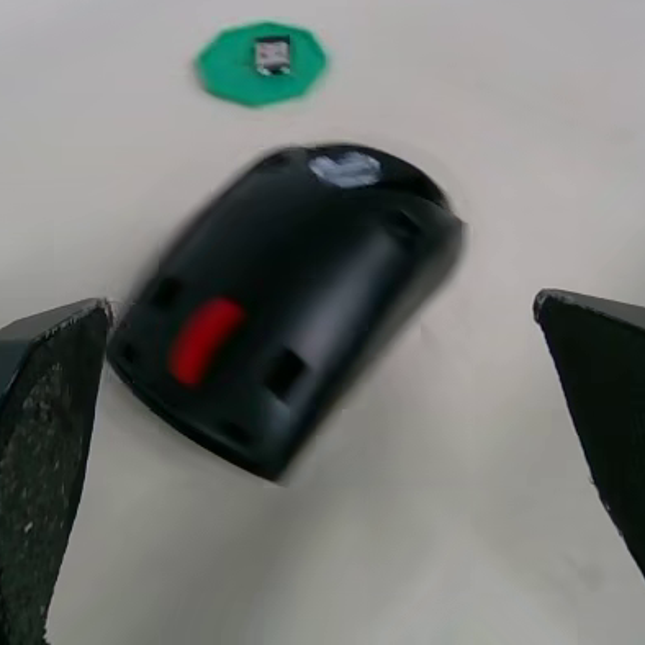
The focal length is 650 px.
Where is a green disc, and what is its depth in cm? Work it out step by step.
Position in the image: (243, 71)
Opposite edges: (200, 77), (322, 51)
Size in the image = √((322 − 200)² + (77 − 51)²) = 125 px
True size ≈ 4.8 cm
Distance from the camera = focal length × true size ÷ size in the image = 650 × 4.8 ÷ 125 = 25.0 cm
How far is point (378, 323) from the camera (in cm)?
15.2
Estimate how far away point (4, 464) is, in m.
0.064
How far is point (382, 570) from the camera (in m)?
0.132
